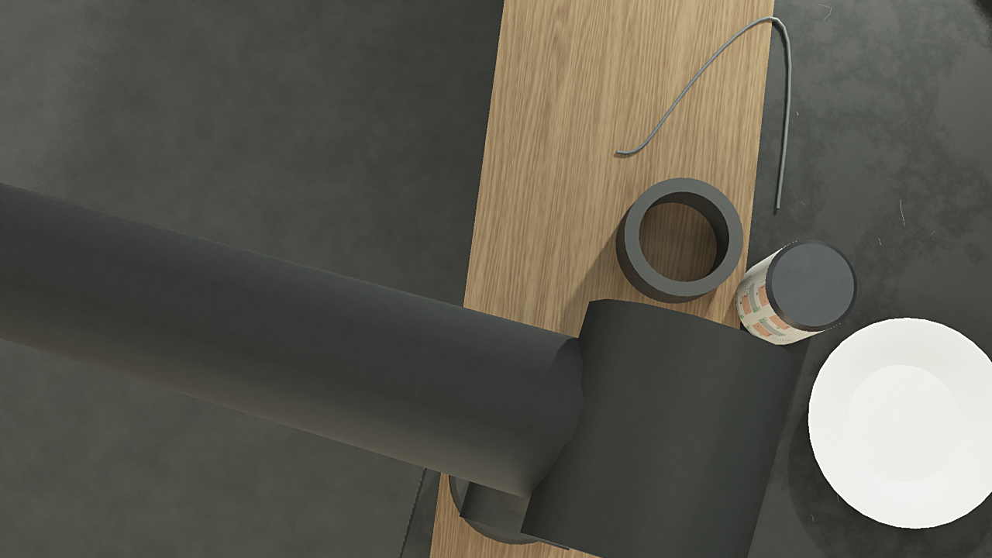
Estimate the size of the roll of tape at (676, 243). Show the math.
Actual size ≈ 10.7 cm
Edges: (634, 286), (725, 195)
Size in pixels = √((725 − 634)² + (286 − 195)²) = 129 px
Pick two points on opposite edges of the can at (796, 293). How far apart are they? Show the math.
Actual size ≈ 7.1 cm
Edges: (779, 250), (813, 334)
Size in pixels = √((813 − 779)² + (334 − 250)²) = 91 px
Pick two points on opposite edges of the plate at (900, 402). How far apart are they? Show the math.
Actual size ≈ 17.4 cm
Edges: (900, 318), (900, 526)
Size in pixels = 526 − 318 = 208 px
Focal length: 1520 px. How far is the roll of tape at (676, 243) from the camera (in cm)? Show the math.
Distance = focal length × actual size ÷ size in pixels = 1520 × 10.7 ÷ 129 = 126.1 cm
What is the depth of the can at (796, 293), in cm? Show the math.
Distance = focal length × actual size ÷ size in pixels = 1520 × 7.1 ÷ 91 = 118.6 cm
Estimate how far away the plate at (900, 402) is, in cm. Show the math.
Distance = focal length × actual size ÷ size in pixels = 1520 × 17.4 ÷ 208 = 127.2 cm
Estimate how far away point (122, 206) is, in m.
2.090
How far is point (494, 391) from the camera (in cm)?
56.2
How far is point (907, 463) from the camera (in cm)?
128.8
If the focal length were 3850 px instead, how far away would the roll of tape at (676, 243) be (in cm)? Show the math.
Distance = focal length × actual size ÷ size in pixels = 3850 × 10.7 ÷ 129 = 319.3 cm
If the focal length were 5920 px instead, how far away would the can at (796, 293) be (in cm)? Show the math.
Distance = focal length × actual size ÷ size in pixels = 5920 × 7.1 ÷ 91 = 461.9 cm
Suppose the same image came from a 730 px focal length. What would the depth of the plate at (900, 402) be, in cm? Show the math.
Distance = focal length × actual size ÷ size in pixels = 730 × 17.4 ÷ 208 = 61.1 cm
